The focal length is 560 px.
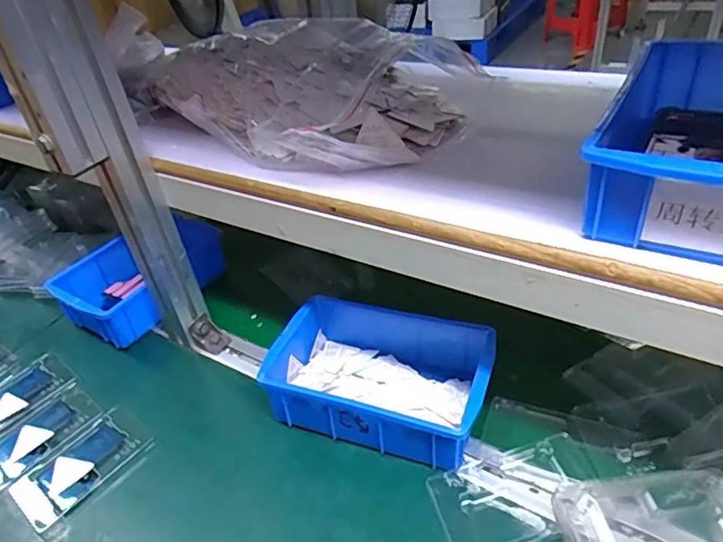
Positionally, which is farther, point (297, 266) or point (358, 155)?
point (297, 266)

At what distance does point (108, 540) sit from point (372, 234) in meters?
0.35

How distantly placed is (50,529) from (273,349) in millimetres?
255

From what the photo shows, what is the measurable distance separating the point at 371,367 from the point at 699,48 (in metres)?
0.39

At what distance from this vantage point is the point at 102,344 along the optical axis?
67.3cm

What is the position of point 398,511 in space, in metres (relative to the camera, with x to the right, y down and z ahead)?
(0.030, 0.199, 0.464)

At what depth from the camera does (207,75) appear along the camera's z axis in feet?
1.75

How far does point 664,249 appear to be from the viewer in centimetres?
34.2

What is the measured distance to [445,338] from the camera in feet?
1.91

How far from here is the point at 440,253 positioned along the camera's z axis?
42.4 cm

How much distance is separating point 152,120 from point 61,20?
0.19 metres

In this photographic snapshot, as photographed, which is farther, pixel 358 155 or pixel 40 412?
pixel 40 412

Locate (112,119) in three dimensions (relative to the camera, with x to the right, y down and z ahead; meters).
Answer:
(-0.229, -0.139, 0.495)

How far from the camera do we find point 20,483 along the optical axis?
51.6cm

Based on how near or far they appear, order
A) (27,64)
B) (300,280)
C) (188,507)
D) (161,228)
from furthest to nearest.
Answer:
(300,280) → (161,228) → (188,507) → (27,64)

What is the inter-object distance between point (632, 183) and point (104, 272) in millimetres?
637

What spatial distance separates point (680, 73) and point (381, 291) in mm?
601

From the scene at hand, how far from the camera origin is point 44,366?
2.105 ft

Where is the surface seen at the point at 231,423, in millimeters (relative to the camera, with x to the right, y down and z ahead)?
(-133, 157, 561)

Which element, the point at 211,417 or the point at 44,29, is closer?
the point at 44,29

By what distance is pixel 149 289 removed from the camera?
62.4 cm

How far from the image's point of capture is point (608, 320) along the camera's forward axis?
1.210ft

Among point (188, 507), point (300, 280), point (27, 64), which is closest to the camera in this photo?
point (27, 64)
